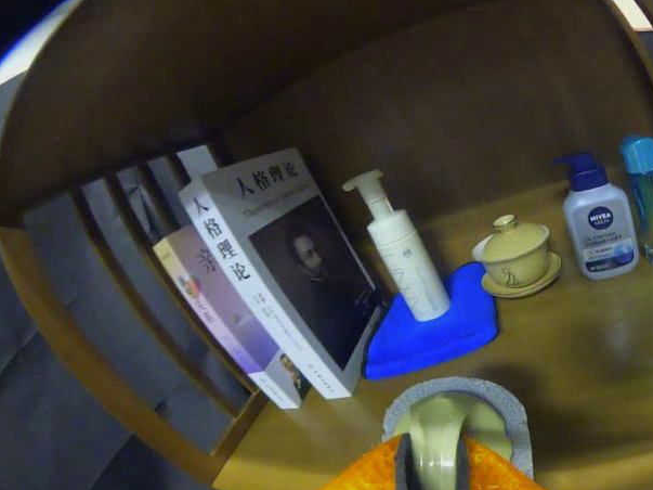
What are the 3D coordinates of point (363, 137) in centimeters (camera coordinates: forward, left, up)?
(41.0, -3.6, 14.8)

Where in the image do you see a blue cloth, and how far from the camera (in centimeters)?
(421, 344), 30.1 centimeters

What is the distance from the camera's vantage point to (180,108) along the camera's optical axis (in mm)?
334

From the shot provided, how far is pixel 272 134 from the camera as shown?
0.46m

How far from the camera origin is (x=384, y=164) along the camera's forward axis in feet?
1.35

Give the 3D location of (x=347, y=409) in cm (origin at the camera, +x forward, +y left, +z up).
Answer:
(29.8, -1.1, -17.2)

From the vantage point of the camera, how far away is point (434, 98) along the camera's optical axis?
35.4cm

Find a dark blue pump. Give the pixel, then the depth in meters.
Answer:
(597,219), 0.239 meters

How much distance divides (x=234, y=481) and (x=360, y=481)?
280 millimetres

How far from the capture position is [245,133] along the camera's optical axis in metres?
0.48

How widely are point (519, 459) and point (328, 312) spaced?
0.24m

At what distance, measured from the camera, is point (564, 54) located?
264 millimetres

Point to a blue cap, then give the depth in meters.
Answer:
[642, 156], 0.200 meters

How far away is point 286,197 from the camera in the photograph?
1.208 ft

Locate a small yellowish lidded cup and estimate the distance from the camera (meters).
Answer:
(514, 257), 0.287 meters

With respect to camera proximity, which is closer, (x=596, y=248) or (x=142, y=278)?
(x=596, y=248)

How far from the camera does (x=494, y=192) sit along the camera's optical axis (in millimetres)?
365

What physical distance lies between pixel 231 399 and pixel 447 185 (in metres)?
0.37

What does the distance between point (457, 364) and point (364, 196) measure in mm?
199

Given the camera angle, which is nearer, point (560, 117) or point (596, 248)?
point (596, 248)

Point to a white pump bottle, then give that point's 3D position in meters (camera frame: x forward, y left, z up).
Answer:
(402, 246), at (0.333, -0.071, -0.001)

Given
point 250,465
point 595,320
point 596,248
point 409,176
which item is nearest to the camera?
point 595,320
